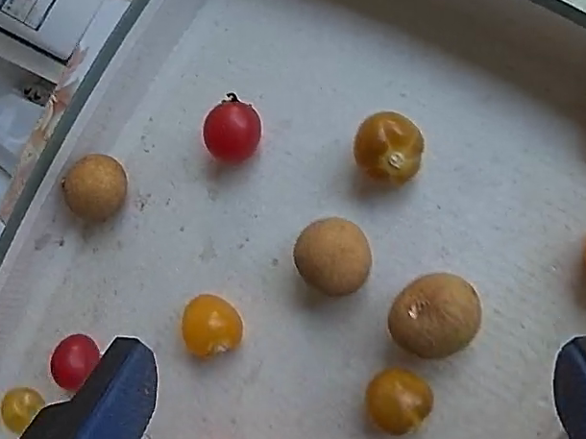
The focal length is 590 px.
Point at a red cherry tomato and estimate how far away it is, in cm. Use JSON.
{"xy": [231, 130], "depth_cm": 20.5}
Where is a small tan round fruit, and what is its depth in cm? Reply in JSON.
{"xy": [332, 256], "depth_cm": 18.3}
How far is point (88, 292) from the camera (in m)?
0.231
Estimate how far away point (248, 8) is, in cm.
23.6
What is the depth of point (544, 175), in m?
0.189
